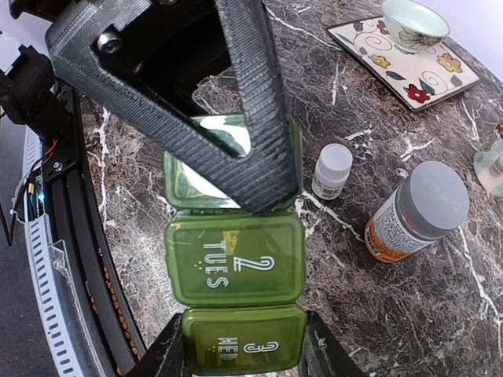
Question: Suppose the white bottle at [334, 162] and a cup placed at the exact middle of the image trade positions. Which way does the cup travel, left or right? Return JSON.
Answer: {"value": "right"}

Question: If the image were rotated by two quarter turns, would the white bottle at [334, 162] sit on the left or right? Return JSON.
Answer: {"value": "left"}

